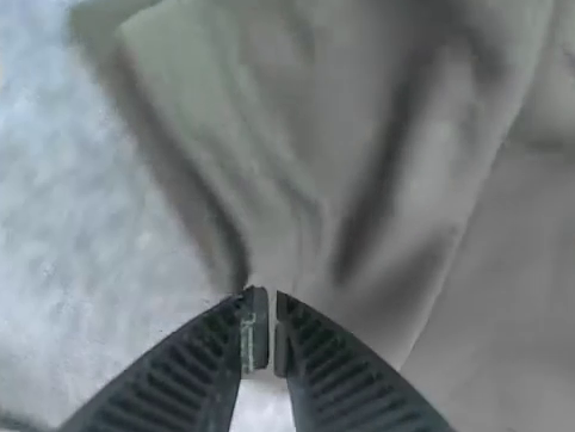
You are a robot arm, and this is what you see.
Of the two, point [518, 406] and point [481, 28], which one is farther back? Point [518, 406] is deeper.
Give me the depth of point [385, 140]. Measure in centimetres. 14.4 centimetres or so.
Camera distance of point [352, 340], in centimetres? It's about 11.3 centimetres away.
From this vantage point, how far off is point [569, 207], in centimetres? Roughly 15.0 centimetres from the viewpoint.
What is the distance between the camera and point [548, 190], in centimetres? 14.8 centimetres, roughly.
